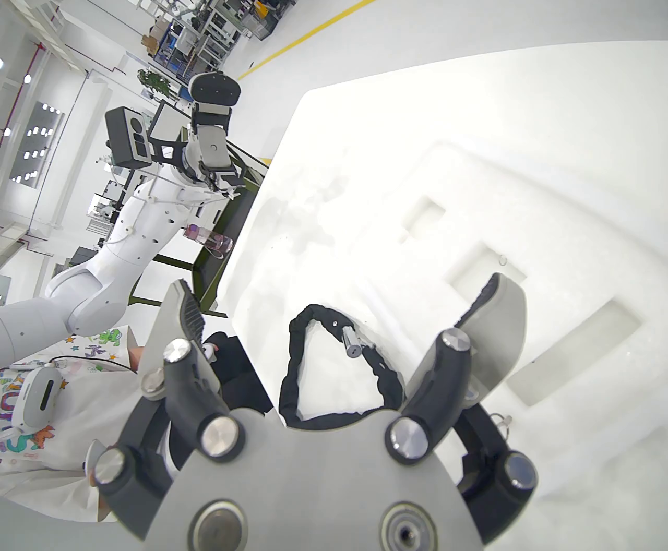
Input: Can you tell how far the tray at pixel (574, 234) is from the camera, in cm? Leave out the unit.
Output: 17
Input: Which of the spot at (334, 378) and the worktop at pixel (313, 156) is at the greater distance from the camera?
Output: worktop at pixel (313, 156)
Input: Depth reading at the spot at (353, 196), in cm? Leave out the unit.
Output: 41
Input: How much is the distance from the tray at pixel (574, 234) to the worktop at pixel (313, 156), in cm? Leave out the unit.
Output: 47
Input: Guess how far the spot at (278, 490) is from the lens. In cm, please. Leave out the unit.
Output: 5
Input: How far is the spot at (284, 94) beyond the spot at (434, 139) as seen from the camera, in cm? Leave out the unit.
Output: 239
